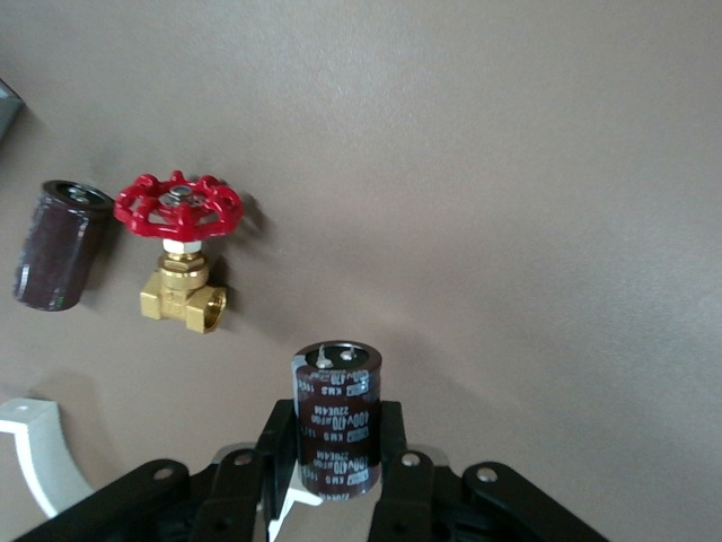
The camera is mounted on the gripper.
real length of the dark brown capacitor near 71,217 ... 6.7 centimetres
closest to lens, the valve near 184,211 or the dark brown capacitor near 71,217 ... the valve
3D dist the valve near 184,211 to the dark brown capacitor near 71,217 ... 7.7 centimetres
